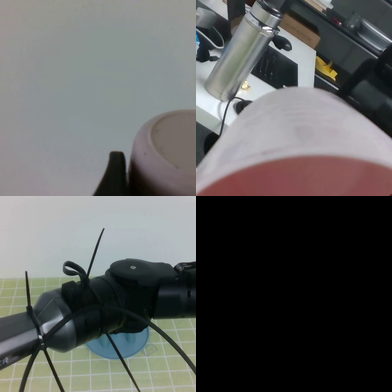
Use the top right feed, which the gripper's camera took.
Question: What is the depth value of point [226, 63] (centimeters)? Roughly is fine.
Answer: Somewhere near 76 centimeters.

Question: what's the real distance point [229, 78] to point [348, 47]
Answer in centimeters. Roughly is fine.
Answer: Roughly 156 centimeters in a straight line.

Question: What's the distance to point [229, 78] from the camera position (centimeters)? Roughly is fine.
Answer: Close to 76 centimeters.

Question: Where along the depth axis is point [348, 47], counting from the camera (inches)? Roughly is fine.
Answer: Looks like 89 inches.

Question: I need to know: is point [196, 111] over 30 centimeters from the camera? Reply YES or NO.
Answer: YES.

